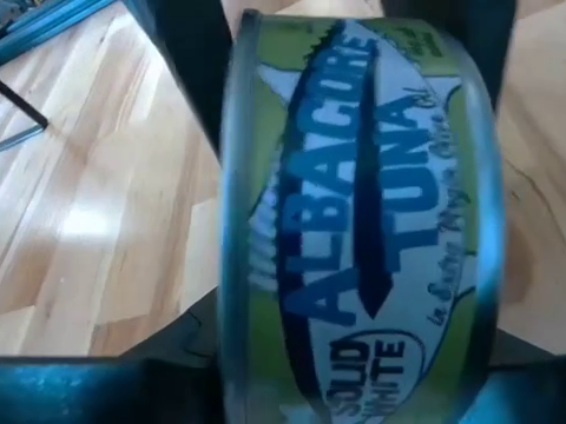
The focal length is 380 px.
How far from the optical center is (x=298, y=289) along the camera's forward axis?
0.177 ft

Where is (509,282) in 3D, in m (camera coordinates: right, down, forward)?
(0.062, 0.019, 0.104)

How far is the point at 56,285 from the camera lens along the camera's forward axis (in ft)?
0.614

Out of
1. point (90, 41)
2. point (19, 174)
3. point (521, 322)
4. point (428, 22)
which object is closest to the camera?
point (428, 22)

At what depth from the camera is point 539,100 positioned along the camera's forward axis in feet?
0.433

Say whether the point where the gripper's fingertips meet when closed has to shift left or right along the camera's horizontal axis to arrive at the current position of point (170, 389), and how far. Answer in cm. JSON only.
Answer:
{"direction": "left", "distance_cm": 2.2}

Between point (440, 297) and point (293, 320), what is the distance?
0.021 meters

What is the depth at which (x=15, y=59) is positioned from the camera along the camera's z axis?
474 millimetres

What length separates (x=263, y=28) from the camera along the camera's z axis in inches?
2.55

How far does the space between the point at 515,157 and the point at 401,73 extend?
0.276 feet

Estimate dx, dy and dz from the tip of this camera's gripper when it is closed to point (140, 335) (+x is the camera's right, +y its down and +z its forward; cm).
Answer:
(-6.5, 2.8, 3.8)

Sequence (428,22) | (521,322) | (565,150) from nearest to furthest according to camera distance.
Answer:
1. (428,22)
2. (521,322)
3. (565,150)

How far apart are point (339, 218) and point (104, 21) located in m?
0.449

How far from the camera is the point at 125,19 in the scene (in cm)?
37.9

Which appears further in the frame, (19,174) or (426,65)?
(19,174)

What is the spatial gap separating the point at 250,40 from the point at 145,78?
24.6cm

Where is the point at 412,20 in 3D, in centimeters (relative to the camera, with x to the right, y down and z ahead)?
(2.4, -3.6, 7.1)

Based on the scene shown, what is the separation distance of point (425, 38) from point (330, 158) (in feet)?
0.103

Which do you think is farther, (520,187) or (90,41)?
(90,41)

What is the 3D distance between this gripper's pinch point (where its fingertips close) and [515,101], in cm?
9.8

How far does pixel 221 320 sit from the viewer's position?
0.056 m

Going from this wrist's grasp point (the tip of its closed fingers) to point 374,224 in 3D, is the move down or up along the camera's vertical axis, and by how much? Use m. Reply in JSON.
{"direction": "up", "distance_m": 0.018}

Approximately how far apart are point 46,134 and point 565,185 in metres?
0.333

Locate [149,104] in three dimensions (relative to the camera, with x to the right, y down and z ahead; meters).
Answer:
(-0.089, -0.072, 0.254)

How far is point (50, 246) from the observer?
0.682 ft

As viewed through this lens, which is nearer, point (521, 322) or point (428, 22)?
point (428, 22)

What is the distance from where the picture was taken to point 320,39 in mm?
64
